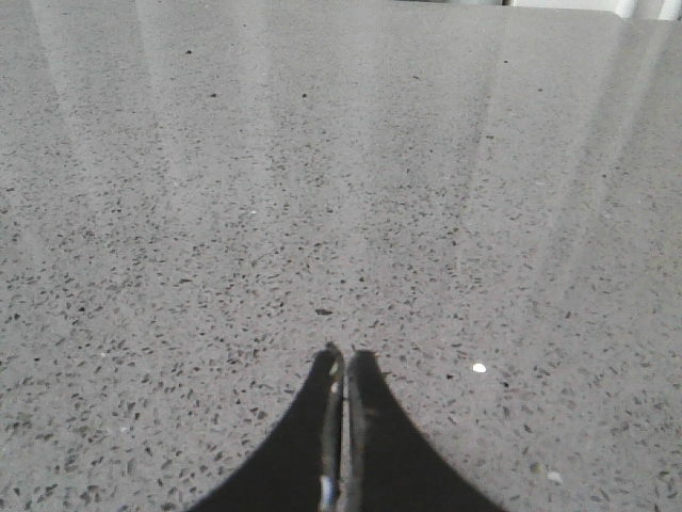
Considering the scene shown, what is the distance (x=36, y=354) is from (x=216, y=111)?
0.654 ft

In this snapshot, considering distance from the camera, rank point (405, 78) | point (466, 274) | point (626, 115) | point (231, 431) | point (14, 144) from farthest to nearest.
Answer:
point (405, 78) → point (626, 115) → point (14, 144) → point (466, 274) → point (231, 431)

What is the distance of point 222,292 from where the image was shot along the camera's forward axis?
0.644ft

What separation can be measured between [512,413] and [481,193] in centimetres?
13.0

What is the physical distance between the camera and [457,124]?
33.0 cm

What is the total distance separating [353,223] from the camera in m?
0.24

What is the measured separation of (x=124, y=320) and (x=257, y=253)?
0.06 meters

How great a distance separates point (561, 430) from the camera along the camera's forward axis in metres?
0.16

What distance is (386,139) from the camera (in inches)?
12.14

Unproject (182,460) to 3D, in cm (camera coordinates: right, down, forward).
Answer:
(-4.4, 5.9, 14.3)

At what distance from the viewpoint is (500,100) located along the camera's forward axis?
364 millimetres

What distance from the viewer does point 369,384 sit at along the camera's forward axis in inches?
3.76

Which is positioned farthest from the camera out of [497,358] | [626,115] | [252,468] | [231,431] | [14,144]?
[626,115]

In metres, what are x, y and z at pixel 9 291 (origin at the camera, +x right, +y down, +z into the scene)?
(-0.122, 0.017, 0.192)

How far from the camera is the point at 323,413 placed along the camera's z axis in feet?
0.28

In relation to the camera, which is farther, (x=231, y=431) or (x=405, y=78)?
(x=405, y=78)

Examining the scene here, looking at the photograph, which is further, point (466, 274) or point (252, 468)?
point (466, 274)

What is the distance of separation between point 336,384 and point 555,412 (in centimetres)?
9.6

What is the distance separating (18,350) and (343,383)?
0.13 metres

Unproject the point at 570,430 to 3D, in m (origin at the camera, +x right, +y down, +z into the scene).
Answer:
(0.067, 0.055, 0.156)

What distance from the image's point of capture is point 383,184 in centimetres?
26.6

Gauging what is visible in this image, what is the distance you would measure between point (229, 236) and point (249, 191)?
3.8cm

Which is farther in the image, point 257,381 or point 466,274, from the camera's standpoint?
point 466,274
